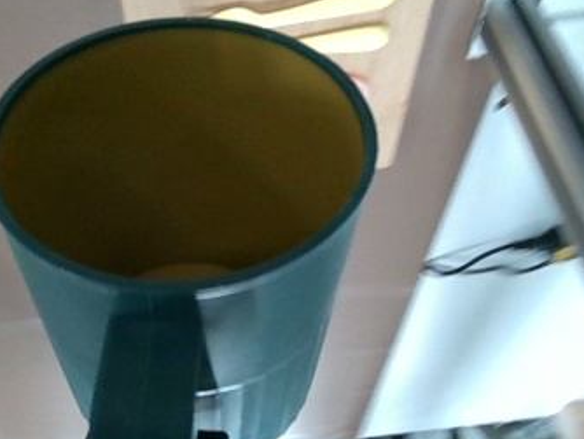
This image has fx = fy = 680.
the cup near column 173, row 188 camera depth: 20 cm.
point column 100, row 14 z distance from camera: 52 cm.
